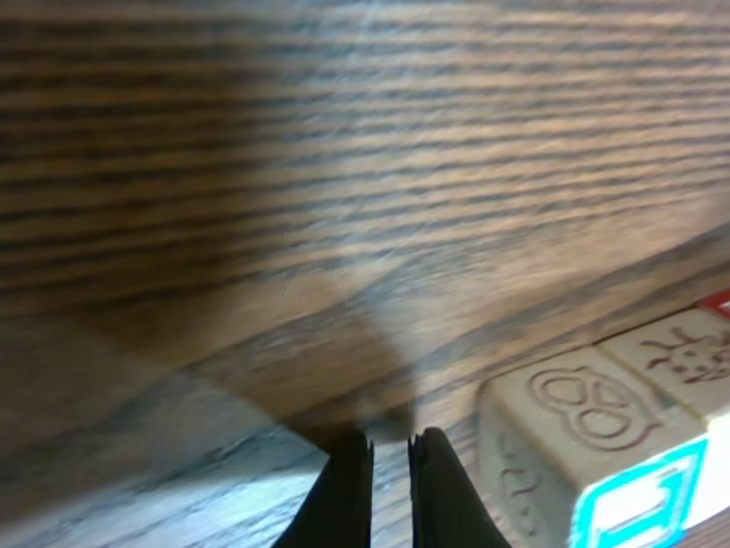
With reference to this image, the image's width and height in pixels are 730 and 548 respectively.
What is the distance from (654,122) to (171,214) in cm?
8.6

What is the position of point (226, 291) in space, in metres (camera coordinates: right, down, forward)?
(-0.021, 0.003, 0.077)

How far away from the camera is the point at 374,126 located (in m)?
0.074

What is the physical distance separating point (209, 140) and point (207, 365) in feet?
0.114

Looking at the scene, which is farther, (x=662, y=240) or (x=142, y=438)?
(x=662, y=240)

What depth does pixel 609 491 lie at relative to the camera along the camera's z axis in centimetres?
8.1

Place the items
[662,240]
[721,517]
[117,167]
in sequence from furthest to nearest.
[721,517], [662,240], [117,167]

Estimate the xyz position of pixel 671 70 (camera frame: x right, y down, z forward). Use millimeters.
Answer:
(56, -37, 89)

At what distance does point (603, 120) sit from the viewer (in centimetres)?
8.8

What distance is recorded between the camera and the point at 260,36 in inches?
2.53

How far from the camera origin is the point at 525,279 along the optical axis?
3.79 inches

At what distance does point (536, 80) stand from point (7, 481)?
0.334ft

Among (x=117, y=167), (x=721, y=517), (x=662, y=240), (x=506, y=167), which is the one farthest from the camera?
(x=721, y=517)

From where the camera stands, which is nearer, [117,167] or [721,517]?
[117,167]

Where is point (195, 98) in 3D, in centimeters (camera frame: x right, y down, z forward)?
(-2.1, -2.2, 6.5)

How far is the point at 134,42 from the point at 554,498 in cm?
9.2

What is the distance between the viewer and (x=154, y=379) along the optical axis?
7.8 centimetres

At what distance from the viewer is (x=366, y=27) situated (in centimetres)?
6.8

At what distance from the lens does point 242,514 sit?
3.75 inches

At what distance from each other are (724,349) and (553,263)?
0.144ft

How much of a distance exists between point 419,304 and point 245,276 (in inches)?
1.23

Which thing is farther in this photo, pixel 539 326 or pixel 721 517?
pixel 721 517

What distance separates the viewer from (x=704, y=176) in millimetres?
103
